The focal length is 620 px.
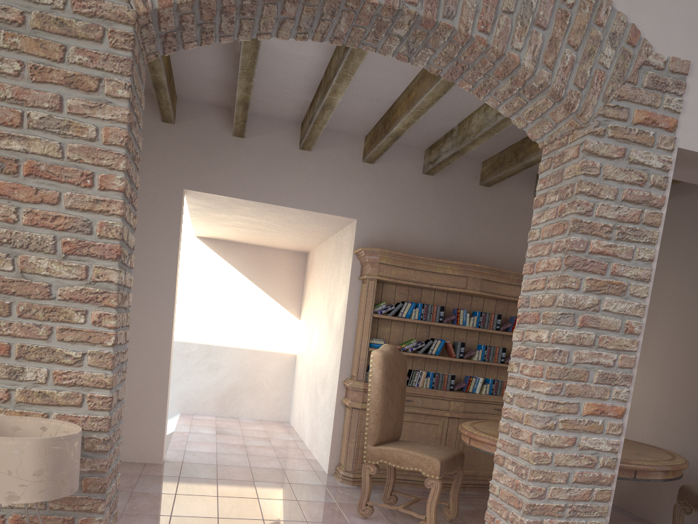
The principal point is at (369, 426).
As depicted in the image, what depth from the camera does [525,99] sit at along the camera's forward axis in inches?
105

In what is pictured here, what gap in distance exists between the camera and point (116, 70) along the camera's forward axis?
2.11m

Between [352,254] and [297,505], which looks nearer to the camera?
[297,505]

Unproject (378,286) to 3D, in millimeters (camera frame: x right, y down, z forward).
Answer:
(76, -1222, 5358)

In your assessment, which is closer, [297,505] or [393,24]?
[393,24]

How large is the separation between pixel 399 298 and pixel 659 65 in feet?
9.90

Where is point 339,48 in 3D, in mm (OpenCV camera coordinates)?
(-169, -2125, 3467)

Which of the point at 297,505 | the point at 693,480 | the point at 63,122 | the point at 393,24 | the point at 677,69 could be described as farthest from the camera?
the point at 693,480

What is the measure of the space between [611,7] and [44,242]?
238cm

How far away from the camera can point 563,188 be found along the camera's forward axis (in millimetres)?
2713

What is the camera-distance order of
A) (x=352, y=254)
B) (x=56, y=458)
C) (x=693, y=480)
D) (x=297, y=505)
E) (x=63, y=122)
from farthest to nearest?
(x=352, y=254) → (x=693, y=480) → (x=297, y=505) → (x=63, y=122) → (x=56, y=458)

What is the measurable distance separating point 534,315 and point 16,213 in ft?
6.96

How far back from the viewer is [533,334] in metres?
2.86

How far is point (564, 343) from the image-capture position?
2.70 m

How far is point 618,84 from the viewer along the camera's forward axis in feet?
8.38

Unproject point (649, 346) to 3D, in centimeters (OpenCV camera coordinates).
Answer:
(249, -71, 550)

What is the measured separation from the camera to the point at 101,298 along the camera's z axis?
2220mm

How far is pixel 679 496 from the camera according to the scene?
426 centimetres

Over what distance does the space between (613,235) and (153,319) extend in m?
3.65

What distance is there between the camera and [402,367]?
4481mm

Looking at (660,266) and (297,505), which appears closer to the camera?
(297,505)

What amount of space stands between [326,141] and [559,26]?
117 inches

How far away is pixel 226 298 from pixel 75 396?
5.91 metres
